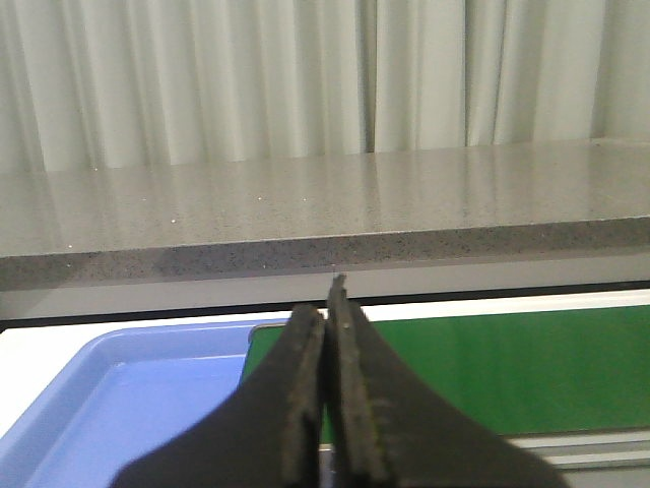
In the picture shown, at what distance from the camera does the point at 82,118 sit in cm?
111.3

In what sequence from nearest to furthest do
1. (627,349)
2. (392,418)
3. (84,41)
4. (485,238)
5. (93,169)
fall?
(392,418) → (627,349) → (485,238) → (84,41) → (93,169)

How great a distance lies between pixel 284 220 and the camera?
0.682 meters

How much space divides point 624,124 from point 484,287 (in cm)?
71.5

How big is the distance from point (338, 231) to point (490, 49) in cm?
65.0

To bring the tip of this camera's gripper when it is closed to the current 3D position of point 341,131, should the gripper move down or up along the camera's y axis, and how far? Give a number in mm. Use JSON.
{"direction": "up", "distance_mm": 237}

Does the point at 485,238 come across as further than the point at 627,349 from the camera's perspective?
Yes

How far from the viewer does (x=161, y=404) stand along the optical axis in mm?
468

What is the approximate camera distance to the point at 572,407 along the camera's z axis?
12.79 inches

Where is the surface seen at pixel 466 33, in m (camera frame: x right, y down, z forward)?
(0.295, -0.398, 1.054)

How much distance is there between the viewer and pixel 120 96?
1.081 meters

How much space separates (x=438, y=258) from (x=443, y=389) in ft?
0.915

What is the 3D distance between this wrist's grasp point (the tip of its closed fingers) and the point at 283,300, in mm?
524

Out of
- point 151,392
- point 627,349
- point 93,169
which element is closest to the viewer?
point 627,349

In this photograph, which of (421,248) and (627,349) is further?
(421,248)

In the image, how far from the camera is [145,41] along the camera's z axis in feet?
3.478

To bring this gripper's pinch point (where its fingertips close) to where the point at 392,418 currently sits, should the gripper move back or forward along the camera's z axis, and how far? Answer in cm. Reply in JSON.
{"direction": "back", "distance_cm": 5.0}

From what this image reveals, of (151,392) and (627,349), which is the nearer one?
(627,349)

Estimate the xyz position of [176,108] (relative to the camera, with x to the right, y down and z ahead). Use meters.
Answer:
(-0.328, -0.253, 1.103)

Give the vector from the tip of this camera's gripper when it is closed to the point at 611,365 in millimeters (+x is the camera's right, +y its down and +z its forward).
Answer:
(206, 69, 247)

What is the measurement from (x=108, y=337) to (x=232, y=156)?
26.12 inches

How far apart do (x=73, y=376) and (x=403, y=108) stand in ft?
2.774

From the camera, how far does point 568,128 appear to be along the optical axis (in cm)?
109.1

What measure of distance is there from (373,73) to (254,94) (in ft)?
0.855

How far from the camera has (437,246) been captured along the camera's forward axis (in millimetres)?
605

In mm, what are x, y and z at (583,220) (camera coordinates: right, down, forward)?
(302, -4, 590)

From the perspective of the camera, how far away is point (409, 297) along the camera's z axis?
633 mm
